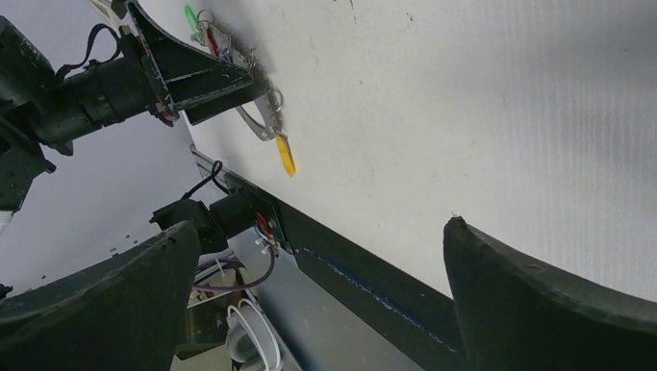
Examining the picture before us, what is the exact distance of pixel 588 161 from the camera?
0.613 ft

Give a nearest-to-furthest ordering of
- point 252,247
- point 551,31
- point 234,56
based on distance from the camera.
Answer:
point 551,31 → point 234,56 → point 252,247

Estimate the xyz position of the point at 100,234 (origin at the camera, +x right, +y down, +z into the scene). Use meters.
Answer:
(-0.466, 0.099, 0.839)

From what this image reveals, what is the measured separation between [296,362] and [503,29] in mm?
835

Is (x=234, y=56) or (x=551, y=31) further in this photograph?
(x=234, y=56)

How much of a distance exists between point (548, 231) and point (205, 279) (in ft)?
2.907

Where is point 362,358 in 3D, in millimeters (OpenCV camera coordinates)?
(45, 234, 564)

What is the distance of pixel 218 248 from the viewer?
0.620 metres

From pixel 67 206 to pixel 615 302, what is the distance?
90.8 centimetres

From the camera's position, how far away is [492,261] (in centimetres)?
10.5

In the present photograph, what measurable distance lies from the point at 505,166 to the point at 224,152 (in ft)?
1.721

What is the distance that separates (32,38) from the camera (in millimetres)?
701

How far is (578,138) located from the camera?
186mm

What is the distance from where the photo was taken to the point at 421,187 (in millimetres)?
296

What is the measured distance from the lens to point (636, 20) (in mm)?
148

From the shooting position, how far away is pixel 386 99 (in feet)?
0.934

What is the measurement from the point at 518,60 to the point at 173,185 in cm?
83.1

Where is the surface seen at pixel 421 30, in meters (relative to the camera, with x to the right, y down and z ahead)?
(0.053, -0.088, 0.232)

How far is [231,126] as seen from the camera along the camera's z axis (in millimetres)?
586

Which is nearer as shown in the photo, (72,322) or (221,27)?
(72,322)

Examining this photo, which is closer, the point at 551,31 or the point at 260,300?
the point at 551,31

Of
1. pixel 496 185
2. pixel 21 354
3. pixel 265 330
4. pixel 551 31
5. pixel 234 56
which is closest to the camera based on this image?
pixel 21 354

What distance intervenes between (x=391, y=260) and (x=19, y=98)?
35.1cm
